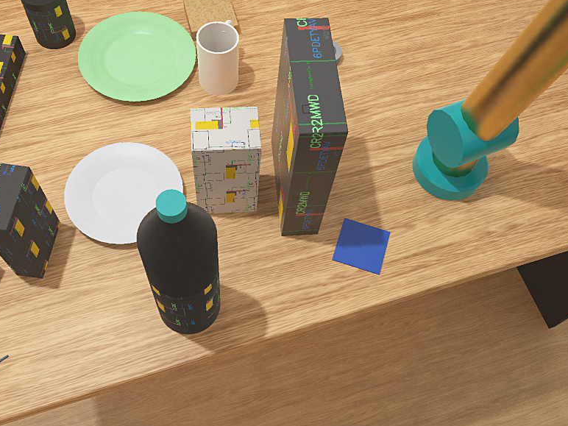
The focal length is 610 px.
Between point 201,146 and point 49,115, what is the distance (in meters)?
0.362

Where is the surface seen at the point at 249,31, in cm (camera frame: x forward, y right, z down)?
(112.2, -6.4, -33.3)

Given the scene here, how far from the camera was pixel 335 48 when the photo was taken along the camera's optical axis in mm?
1096

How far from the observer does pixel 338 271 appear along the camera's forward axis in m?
0.918

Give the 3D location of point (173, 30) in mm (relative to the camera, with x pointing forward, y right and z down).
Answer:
(1093, -198, -326)

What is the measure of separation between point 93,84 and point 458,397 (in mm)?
1263

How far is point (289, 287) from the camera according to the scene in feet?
2.955

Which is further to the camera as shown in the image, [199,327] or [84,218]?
[84,218]

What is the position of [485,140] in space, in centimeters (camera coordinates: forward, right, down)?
(86.9, 28.6, -10.3)

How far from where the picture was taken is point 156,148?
96.9 cm

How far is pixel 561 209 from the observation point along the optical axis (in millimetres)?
999

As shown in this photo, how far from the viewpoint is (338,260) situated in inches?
36.35

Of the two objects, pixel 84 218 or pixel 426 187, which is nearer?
pixel 84 218

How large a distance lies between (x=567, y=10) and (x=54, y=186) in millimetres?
739

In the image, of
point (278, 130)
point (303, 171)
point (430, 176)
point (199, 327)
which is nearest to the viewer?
point (303, 171)

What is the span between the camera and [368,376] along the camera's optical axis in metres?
1.688

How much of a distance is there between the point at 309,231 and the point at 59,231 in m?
0.375

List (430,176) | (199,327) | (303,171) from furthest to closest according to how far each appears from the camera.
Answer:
(430,176) > (199,327) > (303,171)

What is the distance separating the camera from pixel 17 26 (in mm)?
1084

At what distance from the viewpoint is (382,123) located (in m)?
1.050

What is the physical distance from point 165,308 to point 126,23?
1.891 ft

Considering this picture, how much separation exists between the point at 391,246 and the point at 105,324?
0.438 metres

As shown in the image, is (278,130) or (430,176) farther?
(430,176)
